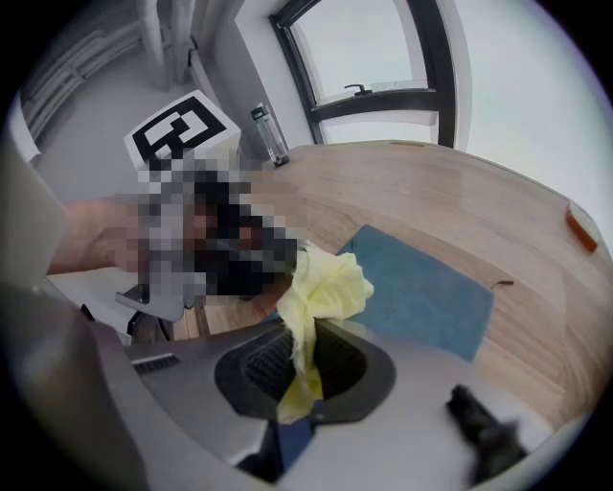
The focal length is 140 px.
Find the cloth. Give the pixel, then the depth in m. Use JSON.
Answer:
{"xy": [326, 287], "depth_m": 0.109}

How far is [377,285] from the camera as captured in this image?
0.115 meters

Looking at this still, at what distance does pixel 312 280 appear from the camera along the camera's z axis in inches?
4.32

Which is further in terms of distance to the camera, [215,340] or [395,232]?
[395,232]

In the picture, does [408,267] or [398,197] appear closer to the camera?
[408,267]

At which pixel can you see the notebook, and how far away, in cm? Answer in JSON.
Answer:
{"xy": [420, 292], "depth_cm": 9.7}

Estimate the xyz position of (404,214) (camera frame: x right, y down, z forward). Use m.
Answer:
(0.128, -0.041, 0.172)

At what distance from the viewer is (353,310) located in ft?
0.365

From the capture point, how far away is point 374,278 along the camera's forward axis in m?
0.120

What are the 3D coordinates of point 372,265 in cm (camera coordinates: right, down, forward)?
(5.9, 1.9, 12.9)

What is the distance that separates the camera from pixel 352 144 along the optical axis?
0.492 metres

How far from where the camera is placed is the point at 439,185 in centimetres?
18.9

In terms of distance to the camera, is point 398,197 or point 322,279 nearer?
point 322,279

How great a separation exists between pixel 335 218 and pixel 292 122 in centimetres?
108.9

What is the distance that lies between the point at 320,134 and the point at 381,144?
2.695 ft

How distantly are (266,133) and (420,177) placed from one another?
0.526m

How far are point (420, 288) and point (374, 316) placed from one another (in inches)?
1.76

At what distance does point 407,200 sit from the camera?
187mm

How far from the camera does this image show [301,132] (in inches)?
37.33
